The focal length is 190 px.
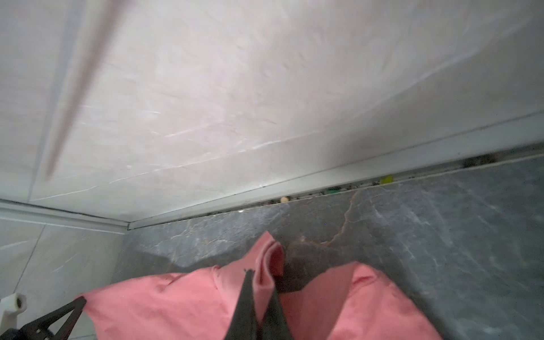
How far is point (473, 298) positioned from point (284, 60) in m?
0.186

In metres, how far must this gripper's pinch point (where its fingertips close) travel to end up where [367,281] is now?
0.109

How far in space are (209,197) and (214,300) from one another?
15.6cm

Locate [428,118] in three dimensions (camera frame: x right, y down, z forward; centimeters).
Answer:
(13.1, -3.8, 14.9)

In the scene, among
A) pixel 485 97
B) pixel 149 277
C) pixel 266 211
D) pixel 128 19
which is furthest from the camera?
pixel 149 277

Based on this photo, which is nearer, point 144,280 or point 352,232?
point 352,232

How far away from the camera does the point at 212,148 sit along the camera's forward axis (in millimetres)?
204

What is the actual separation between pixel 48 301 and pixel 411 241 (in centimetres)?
81.6

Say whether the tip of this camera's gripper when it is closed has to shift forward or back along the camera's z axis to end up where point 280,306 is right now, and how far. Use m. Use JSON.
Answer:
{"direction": "back", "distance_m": 0.026}

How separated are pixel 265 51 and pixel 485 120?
0.178m

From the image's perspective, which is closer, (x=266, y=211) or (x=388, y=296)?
(x=388, y=296)

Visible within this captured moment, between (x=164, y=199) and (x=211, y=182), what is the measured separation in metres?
0.154

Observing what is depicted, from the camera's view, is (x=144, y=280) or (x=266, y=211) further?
(x=144, y=280)

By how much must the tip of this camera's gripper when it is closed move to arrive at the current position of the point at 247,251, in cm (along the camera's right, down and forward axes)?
(-1.7, 5.1, 16.1)

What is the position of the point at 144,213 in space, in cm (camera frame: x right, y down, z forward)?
(-30.6, 10.6, 49.9)

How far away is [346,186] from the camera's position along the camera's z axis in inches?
8.43

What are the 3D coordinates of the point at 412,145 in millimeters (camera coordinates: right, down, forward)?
(143, -22, 179)

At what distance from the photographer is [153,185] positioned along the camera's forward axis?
0.314m

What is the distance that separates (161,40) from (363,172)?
0.203 metres

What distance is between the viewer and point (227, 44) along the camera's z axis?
106 mm

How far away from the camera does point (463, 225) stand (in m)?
0.137

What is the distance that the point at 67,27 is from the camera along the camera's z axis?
102mm

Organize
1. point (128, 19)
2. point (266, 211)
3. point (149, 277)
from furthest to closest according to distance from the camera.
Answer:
point (149, 277) > point (266, 211) > point (128, 19)

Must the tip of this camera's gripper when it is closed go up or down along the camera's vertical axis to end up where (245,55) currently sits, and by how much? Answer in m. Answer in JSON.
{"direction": "up", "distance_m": 0.113}

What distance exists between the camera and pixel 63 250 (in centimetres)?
54.5

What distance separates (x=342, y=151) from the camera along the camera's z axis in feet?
0.645

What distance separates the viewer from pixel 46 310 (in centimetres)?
49.8
